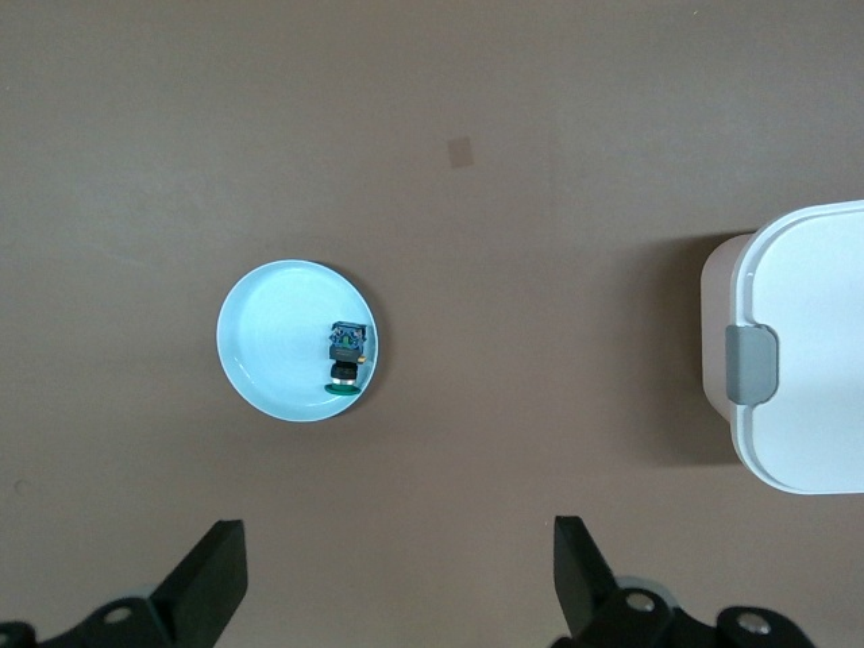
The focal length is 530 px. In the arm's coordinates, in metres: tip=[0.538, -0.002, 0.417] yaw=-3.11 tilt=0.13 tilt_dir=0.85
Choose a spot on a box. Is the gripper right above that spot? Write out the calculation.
Box: pixel (809, 350)
Spot straight below the gripper: (461, 314)
Error right in the picture ≈ 0.285 m
Error up in the picture ≈ -0.008 m
Picture right, in the arm's axes = (cos(yaw), sin(yaw)) = (cos(-3.11), sin(-3.11)) = (-1.000, -0.032)
Picture up, in the arm's axes = (-sin(yaw), cos(yaw)) = (0.032, -1.000)
Move = error right × picture right + error up × picture up = 0.285 × (-1.000, -0.032) + (-0.008) × (0.032, -1.000) = (-0.285, -0.001) m
Goal = tip + move = (0.538, -0.002) + (-0.285, -0.001) = (0.253, -0.003) m
Distance to move = √((-0.285)² + (-0.001)²) = 0.285 m
Lined up (within 0.02 m)? 0.285 ≥ 0.02, so no
